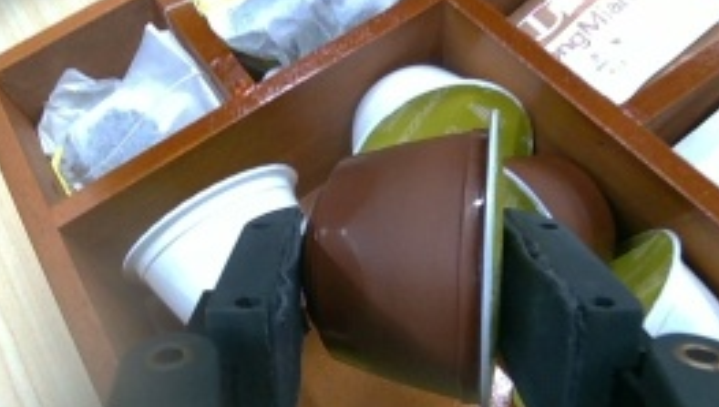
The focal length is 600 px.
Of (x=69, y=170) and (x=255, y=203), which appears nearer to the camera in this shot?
(x=255, y=203)

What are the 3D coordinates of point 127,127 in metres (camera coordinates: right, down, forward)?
(-0.069, -0.023, 0.176)

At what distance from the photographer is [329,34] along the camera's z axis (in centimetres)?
17.7

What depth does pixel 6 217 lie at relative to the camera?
21.2 centimetres

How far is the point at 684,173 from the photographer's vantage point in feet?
0.432

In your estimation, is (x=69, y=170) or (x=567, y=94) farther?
(x=69, y=170)

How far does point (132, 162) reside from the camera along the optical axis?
0.497 ft

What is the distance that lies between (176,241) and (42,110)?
8.4 cm

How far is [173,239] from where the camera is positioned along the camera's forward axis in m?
0.141

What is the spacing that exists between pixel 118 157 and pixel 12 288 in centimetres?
7.0

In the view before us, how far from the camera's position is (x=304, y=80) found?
0.525ft

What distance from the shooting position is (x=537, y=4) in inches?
7.26

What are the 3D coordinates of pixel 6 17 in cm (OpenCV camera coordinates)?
(-16.1, -8.5, 27.0)

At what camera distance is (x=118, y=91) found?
185 millimetres

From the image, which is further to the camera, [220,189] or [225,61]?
[225,61]

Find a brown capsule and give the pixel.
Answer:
[397, 236]

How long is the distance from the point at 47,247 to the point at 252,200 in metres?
0.050

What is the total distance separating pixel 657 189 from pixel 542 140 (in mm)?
36
